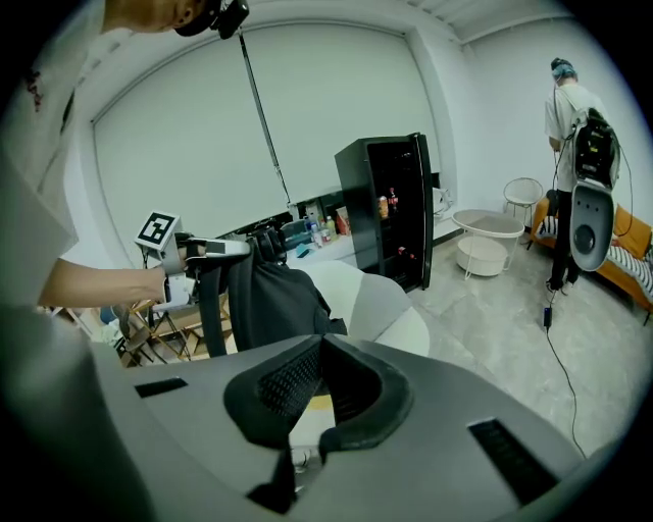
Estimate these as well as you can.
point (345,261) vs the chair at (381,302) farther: point (345,261)
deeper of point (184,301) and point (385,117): point (385,117)
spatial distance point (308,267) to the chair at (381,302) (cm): 43.4
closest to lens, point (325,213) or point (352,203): point (352,203)
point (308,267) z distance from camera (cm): 87.7
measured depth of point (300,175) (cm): 112.3
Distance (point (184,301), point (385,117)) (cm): 175.9
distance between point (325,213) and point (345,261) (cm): 63.2
